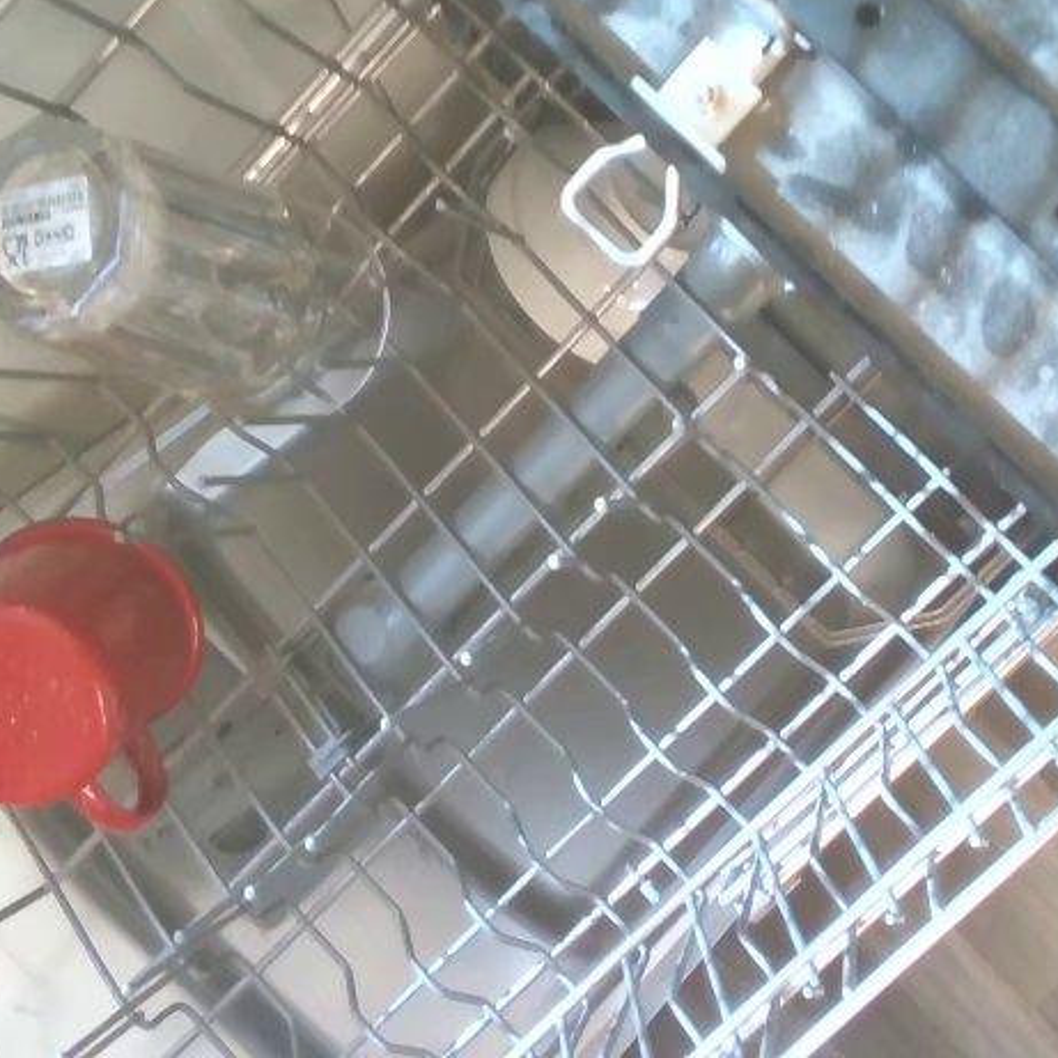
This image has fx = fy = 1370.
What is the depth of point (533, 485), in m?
0.535
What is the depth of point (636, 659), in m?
0.552
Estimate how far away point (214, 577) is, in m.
0.569
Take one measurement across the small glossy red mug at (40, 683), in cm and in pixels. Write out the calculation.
True size ≈ 11.5 cm
Endpoints: (11, 803), (82, 518)
Apparent size = √((82 − 11)² + (803 − 518)²) = 294 px
